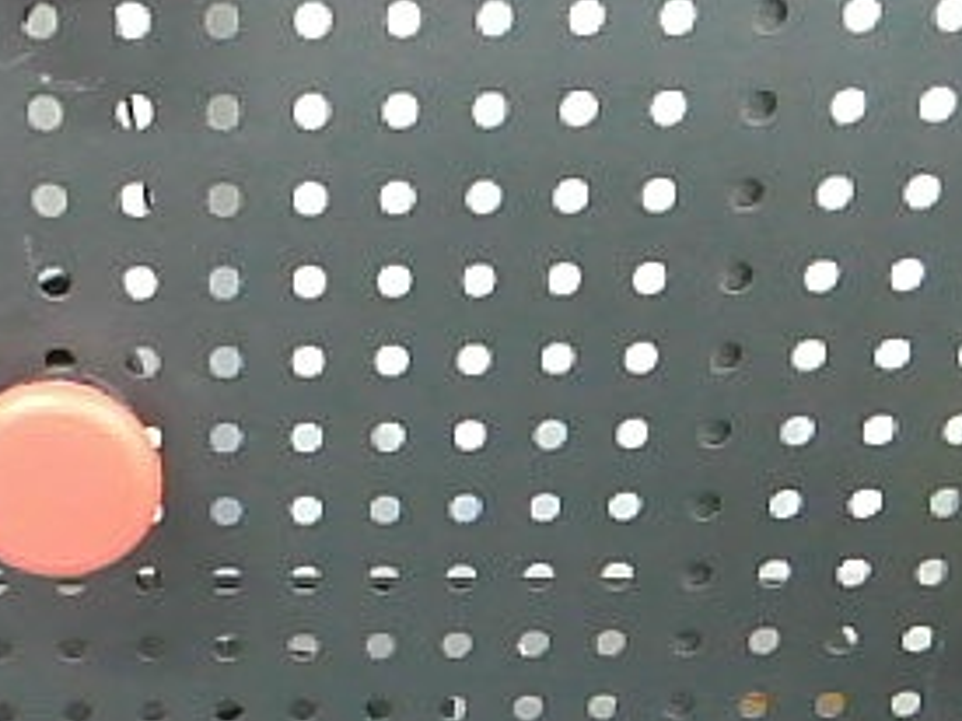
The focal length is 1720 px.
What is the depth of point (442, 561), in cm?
34.6
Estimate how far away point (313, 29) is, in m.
0.301
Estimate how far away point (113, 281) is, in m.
0.320
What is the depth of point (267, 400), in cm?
33.0
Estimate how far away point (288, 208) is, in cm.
31.5
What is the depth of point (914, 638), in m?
0.359
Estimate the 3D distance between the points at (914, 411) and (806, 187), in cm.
5.2
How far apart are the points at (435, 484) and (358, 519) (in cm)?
1.7
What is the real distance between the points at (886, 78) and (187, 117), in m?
0.124
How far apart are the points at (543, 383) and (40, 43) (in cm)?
11.2
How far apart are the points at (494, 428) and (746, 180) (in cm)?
6.4
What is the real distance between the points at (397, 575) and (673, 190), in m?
0.091
